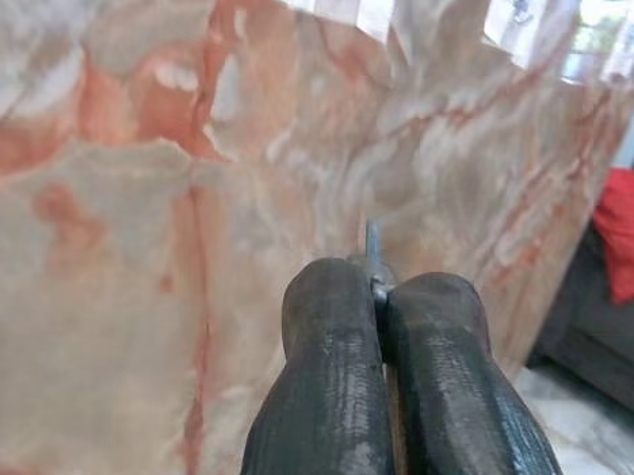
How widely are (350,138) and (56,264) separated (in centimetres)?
19.7

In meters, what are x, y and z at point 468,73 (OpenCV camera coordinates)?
(0.120, -0.130, 0.440)

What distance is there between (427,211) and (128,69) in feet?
0.993

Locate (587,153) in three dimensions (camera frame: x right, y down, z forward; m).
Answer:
(0.361, -0.112, 0.725)

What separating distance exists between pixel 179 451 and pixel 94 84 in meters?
0.263

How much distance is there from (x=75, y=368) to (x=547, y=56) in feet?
1.575

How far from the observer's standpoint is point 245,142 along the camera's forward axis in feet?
1.019

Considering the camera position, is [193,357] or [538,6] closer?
[193,357]

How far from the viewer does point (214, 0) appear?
0.262 m

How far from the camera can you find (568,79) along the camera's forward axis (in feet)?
1.895

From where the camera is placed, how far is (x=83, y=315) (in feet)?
0.939

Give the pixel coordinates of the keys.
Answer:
[371,245]

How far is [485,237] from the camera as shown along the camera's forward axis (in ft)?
1.982

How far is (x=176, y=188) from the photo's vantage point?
0.291 meters

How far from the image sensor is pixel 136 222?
283 mm

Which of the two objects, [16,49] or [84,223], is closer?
[16,49]

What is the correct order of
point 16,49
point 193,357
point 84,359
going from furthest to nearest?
point 193,357, point 84,359, point 16,49

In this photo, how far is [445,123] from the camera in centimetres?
44.7
